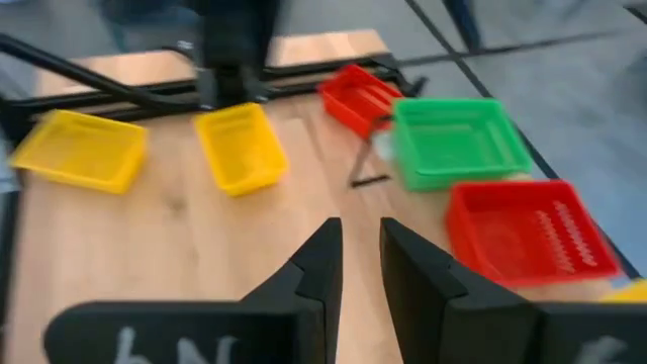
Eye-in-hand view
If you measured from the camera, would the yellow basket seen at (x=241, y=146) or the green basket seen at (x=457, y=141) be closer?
green basket
